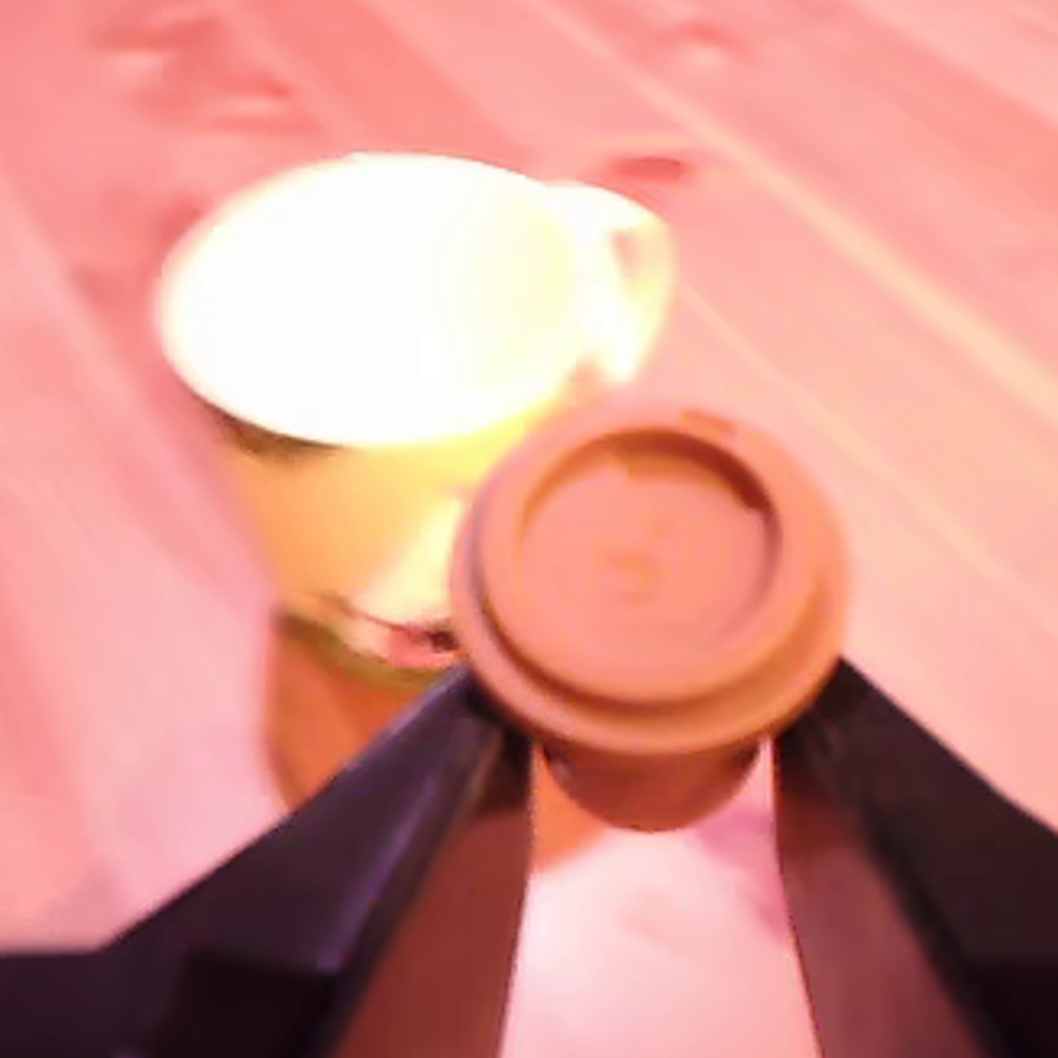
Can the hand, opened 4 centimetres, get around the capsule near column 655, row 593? yes
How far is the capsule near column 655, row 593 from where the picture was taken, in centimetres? 10
